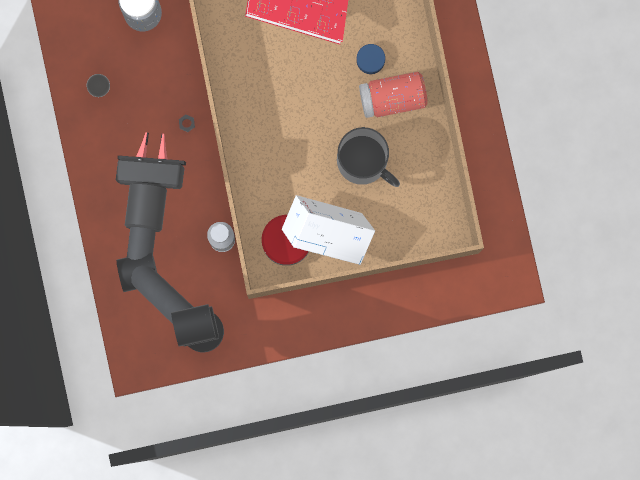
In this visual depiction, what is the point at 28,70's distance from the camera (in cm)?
492.2

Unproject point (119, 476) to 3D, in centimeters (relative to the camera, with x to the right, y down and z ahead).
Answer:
(-41.4, 48.9, 485.3)

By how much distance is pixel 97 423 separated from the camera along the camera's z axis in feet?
15.951

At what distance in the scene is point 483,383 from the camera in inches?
147.18

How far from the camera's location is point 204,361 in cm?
399.2

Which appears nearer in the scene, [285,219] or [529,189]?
[285,219]

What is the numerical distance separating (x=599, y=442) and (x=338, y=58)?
1235mm

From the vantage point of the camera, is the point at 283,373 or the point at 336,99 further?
the point at 283,373

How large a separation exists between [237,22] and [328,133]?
0.248 metres

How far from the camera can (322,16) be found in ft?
12.926

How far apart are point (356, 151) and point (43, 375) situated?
865 mm

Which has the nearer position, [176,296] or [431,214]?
[176,296]

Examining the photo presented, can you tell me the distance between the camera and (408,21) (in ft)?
13.253

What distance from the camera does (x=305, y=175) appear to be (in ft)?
13.178

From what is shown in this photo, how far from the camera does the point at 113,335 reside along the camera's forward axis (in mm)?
3995

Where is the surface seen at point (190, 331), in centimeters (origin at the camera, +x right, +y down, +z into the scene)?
(-19.8, 14.0, 359.6)

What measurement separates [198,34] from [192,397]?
3.818 ft

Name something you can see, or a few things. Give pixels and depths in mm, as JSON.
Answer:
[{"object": "cylinder", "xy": [370, 59], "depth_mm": 4010}, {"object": "bottle", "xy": [221, 236], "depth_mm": 3890}]
